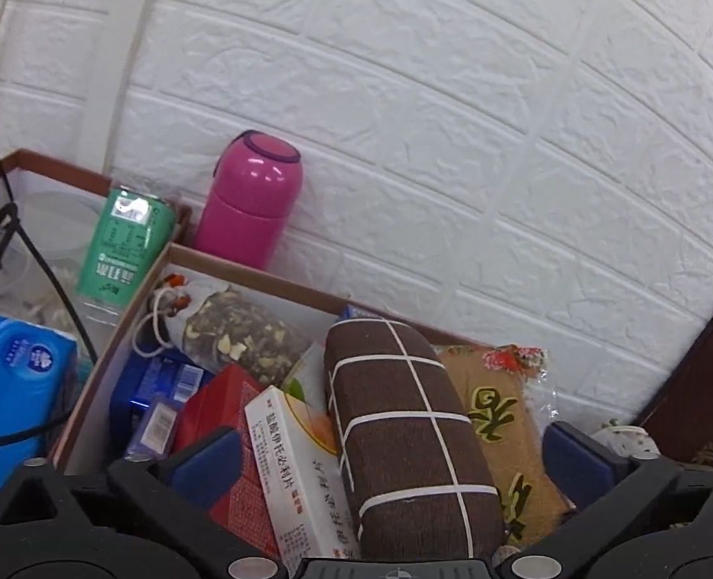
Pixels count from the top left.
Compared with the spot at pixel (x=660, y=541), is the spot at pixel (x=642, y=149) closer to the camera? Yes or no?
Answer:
no
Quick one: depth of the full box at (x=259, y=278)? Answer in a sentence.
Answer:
Relative to the camera, the full box at (x=259, y=278) sits at a depth of 12.5 inches.
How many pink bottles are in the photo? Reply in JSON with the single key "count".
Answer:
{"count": 1}
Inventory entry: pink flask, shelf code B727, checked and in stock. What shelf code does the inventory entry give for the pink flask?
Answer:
B727
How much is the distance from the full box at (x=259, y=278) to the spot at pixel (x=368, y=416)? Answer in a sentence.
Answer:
Going straight from the full box at (x=259, y=278) to the spot at pixel (x=368, y=416) covers 5.8 inches.
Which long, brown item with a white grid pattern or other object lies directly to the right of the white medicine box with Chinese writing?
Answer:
The brown cushion-like item with white lines is directly to the right of the white medicine box.
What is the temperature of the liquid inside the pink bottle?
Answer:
Can't tell from the photo
